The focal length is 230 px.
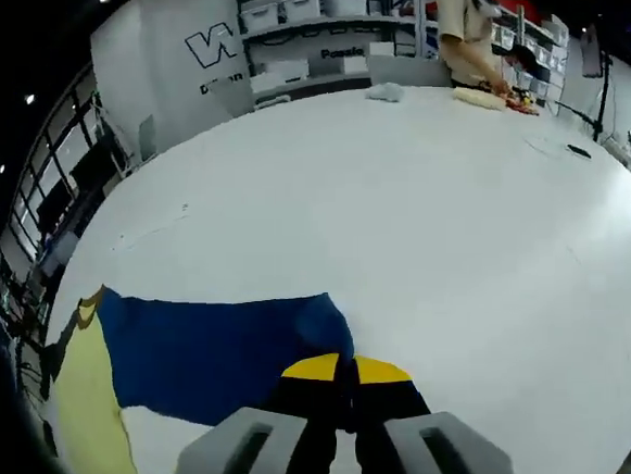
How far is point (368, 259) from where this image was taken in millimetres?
193

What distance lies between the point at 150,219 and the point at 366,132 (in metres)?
0.443

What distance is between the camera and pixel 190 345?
0.536 ft

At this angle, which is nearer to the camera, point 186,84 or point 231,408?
point 231,408

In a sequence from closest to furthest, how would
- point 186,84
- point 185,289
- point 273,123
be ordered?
point 185,289 < point 273,123 < point 186,84

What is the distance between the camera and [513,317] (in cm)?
12.0

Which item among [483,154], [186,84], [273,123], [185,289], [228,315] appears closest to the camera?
[228,315]

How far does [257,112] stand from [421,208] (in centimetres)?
74.4

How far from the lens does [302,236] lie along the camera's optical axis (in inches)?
9.03

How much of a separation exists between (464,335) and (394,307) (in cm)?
5.8

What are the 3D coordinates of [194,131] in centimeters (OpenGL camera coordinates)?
(-133.7, 116.0, -205.8)

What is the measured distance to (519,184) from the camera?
22.2 centimetres

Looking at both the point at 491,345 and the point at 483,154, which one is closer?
the point at 491,345

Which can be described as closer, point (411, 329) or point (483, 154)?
point (411, 329)

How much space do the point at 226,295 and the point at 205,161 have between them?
0.402 metres

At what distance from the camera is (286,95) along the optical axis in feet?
5.043

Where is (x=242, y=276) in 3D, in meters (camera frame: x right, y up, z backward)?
(-0.070, -0.037, -0.210)

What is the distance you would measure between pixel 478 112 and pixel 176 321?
0.775 metres

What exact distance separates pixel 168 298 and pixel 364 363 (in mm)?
223

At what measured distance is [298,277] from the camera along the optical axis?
0.195 metres

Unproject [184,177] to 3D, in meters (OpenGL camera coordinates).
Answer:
(-0.297, 0.135, -0.442)

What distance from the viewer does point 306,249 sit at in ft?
0.709

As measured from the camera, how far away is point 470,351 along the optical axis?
11.7 cm
